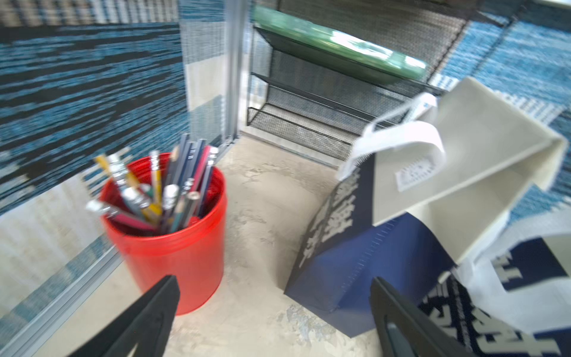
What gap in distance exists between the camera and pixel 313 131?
507 millimetres

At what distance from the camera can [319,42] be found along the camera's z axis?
0.284 m

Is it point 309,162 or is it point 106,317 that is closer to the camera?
point 106,317

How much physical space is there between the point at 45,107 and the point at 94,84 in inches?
2.05

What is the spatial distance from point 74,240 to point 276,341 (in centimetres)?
28.5

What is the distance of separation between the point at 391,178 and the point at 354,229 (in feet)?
0.173

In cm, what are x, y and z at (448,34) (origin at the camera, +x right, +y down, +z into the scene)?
(30.5, -23.0, 35.2)

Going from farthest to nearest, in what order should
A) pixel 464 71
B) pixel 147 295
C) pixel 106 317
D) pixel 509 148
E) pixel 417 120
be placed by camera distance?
1. pixel 464 71
2. pixel 106 317
3. pixel 417 120
4. pixel 509 148
5. pixel 147 295

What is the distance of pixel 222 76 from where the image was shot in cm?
47.6

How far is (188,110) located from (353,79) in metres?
0.345

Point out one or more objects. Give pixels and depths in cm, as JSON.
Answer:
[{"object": "cup", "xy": [160, 247], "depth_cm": 16.1}]

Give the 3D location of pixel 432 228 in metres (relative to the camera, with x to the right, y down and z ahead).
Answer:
(0.125, 0.041, 0.159)

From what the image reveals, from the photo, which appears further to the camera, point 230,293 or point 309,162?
point 309,162

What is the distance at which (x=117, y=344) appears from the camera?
0.204ft

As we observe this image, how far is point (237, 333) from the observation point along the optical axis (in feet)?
0.797

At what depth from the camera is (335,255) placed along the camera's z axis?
19.3cm

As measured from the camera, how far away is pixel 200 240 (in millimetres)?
180

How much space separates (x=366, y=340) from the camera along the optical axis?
261 mm
